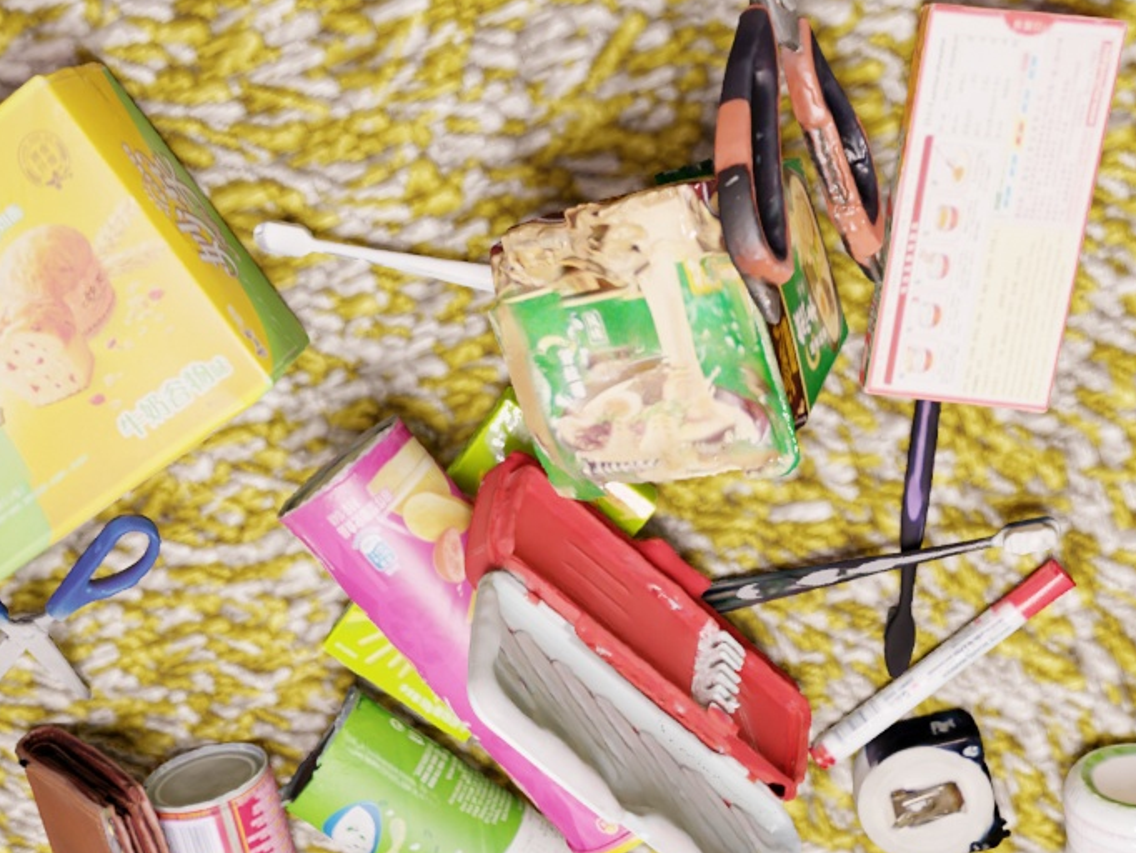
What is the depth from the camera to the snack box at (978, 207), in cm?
62.6
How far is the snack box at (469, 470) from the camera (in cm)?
71.7
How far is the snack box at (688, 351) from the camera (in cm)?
61.0
